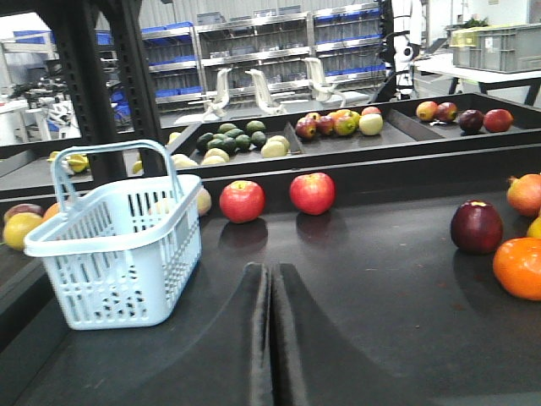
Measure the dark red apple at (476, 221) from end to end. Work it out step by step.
True size ≈ 8.3 cm
Edge pixels: (476, 200), (476, 253)
Size in the image = 253 - 200 = 53 px
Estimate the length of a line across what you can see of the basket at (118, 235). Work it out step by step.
True size ≈ 26.6 cm
Edge pixels: (27, 235), (199, 235)
Size in the image = 199 - 27 = 172 px
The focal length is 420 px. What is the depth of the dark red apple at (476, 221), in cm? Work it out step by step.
Distance = focal length · true size / size in the image = 420 · 8.3 / 53 = 65.8 cm
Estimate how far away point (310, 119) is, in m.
1.589
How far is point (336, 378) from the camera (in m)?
0.065
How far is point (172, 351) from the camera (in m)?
0.541
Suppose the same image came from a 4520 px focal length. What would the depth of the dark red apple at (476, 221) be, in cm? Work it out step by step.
Distance = focal length · true size / size in the image = 4520 · 8.3 / 53 = 707.8 cm
